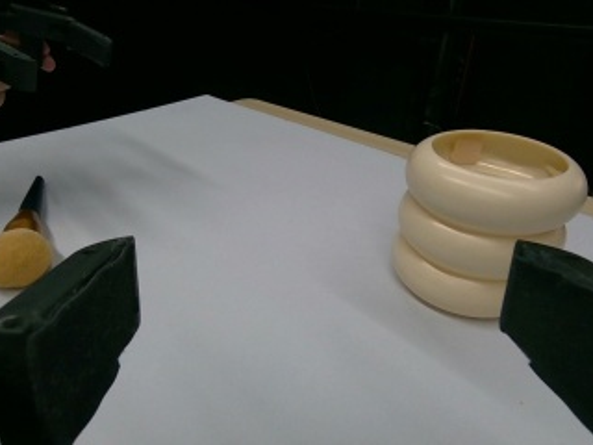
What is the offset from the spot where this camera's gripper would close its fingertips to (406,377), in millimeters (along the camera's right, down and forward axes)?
(57, 79, 113)

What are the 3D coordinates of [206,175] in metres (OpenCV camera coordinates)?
(-0.100, -0.052, 0.443)

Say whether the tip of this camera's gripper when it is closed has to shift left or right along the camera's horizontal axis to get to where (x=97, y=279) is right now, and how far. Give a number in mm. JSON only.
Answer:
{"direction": "left", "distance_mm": 39}

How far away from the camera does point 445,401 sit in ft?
0.700

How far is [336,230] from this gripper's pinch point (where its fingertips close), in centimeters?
24.0

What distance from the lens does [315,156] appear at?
0.489m

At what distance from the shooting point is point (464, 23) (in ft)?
3.376

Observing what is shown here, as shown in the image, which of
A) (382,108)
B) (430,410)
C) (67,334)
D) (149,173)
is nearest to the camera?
(67,334)

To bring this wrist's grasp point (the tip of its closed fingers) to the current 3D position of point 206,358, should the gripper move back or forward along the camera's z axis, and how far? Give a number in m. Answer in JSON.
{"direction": "forward", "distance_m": 0.121}

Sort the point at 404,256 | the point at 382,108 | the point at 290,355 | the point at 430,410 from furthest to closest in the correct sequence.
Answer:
the point at 382,108, the point at 404,256, the point at 290,355, the point at 430,410

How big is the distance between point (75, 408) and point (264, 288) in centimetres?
22.4

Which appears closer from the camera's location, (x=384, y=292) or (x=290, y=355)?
(x=290, y=355)

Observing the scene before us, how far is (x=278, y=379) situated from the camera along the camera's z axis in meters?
0.223

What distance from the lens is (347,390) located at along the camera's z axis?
0.218m

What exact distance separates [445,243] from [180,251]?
0.199 metres

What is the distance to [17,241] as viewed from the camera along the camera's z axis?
27.5 cm

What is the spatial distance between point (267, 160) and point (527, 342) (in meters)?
0.414

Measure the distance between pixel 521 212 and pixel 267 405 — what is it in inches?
6.66

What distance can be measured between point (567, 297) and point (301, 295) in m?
0.217

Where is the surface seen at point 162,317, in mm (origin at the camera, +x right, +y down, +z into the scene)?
(-88, 63, 261)

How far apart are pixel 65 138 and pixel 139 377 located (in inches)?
17.44

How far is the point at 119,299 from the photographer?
0.076 m

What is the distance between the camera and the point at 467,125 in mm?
1748

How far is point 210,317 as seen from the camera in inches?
10.30

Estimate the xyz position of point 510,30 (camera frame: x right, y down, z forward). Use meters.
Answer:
(0.504, -0.453, 0.965)

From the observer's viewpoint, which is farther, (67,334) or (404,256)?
(404,256)

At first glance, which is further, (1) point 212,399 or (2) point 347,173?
(2) point 347,173
